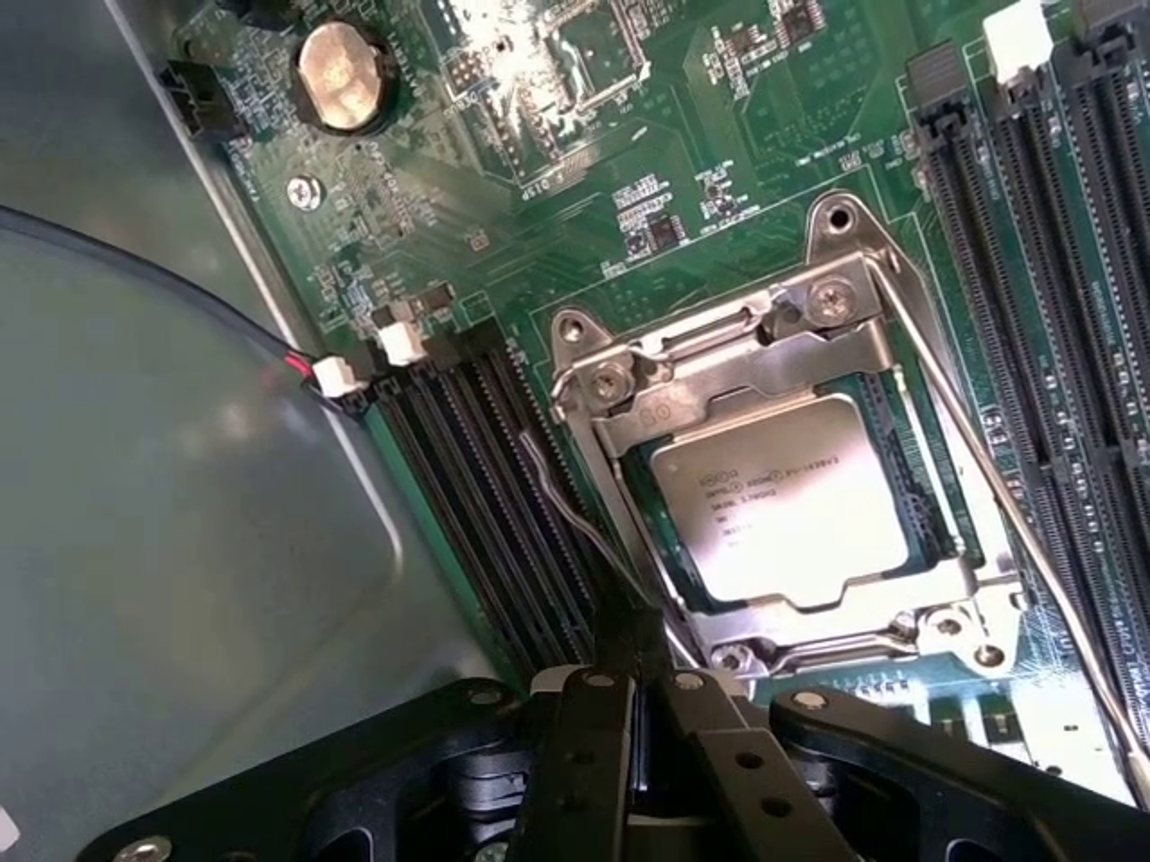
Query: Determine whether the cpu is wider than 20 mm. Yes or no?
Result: yes
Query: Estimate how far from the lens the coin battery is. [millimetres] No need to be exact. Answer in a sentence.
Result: Relative to the camera, the coin battery sits at a depth of 146 mm.
